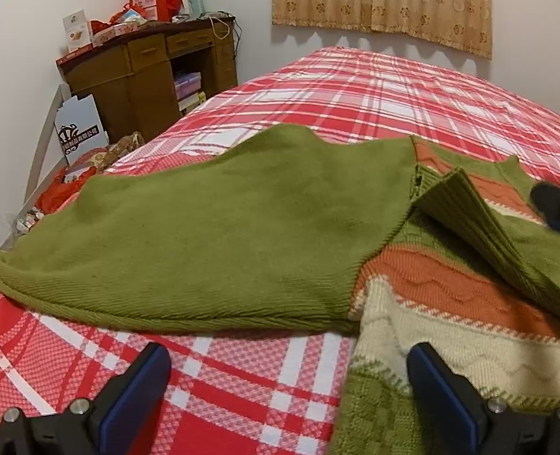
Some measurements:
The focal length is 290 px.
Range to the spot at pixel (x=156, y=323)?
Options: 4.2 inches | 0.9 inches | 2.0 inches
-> 4.2 inches
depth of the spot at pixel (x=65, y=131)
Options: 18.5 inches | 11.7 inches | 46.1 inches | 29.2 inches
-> 46.1 inches
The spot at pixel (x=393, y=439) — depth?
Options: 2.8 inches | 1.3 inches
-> 2.8 inches
